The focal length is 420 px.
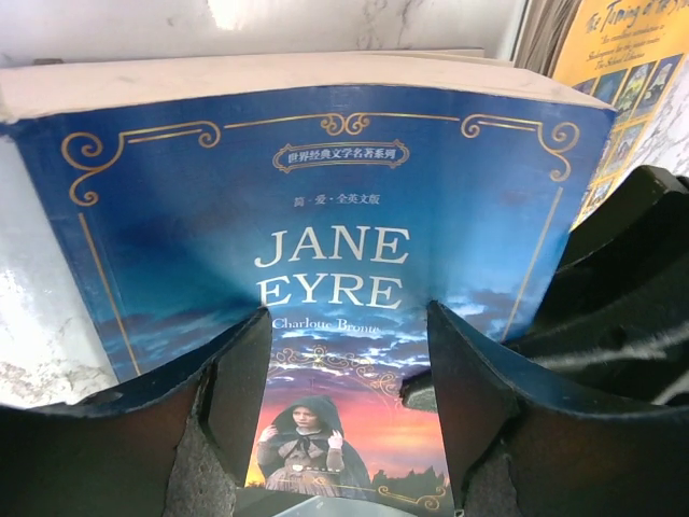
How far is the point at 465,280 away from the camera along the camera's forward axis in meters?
0.138

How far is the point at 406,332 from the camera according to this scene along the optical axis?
153 mm

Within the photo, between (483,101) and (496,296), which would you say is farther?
(496,296)

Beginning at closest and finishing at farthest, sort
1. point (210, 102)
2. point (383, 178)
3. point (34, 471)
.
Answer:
1. point (34, 471)
2. point (210, 102)
3. point (383, 178)

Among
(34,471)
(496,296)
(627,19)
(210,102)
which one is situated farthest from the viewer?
(627,19)

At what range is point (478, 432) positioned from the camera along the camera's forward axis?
0.090m

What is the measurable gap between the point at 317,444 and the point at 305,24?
0.565 feet

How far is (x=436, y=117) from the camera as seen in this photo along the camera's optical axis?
104 millimetres

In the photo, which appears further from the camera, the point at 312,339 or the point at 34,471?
the point at 312,339

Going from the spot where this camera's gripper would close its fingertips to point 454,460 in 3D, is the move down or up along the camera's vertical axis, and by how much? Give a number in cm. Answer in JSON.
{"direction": "down", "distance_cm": 3.4}

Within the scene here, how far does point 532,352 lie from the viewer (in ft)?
0.484

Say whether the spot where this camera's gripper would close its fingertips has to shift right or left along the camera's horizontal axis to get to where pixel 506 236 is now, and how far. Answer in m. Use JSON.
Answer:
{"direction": "right", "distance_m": 0.048}

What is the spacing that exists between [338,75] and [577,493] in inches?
3.77

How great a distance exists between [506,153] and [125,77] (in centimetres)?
9.2

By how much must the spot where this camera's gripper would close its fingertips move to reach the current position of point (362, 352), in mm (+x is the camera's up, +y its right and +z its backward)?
(-17, 6, -11)

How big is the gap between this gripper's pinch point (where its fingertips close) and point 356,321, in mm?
5

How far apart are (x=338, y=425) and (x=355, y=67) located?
14.8 centimetres

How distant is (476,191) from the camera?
117 millimetres

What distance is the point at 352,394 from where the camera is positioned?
6.96 inches

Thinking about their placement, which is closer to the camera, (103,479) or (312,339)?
(103,479)

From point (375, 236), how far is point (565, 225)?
0.185 feet

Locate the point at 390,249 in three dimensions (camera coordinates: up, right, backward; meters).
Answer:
(0.003, 0.012, -0.130)

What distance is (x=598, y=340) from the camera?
5.47 inches

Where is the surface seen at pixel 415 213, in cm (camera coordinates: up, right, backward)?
(1.3, 1.9, -12.2)

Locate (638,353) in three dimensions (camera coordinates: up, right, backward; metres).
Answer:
(-0.030, 0.091, -0.132)

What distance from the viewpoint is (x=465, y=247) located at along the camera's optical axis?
0.424 feet

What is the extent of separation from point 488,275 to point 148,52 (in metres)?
0.114
